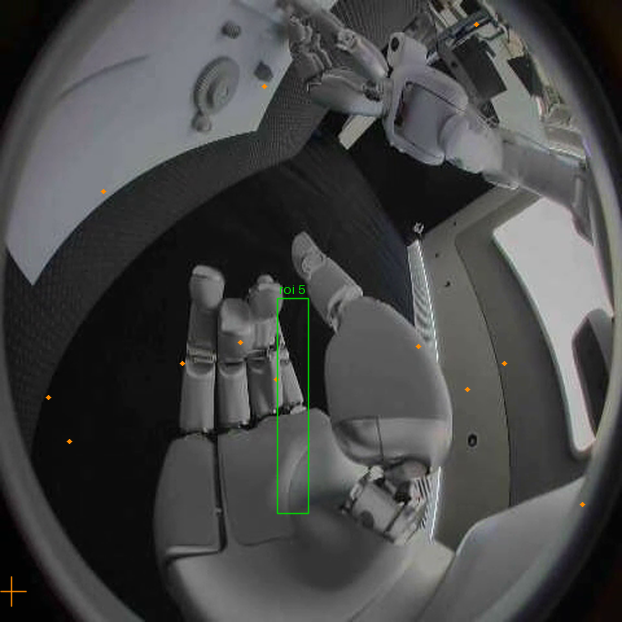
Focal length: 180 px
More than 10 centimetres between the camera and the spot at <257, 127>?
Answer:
yes
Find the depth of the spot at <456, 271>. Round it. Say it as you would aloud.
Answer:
one hundred seventy-nine centimetres
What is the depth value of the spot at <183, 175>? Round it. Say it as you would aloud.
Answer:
nineteen centimetres
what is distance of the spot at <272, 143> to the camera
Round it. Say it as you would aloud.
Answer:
thirty-seven centimetres
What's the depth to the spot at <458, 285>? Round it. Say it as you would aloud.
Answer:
one hundred seventy centimetres
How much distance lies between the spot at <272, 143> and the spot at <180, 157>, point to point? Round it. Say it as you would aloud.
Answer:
twenty-nine centimetres
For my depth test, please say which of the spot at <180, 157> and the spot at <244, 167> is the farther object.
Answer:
the spot at <244, 167>
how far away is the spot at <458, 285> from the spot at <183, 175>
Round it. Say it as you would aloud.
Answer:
two hundred fifty-nine centimetres
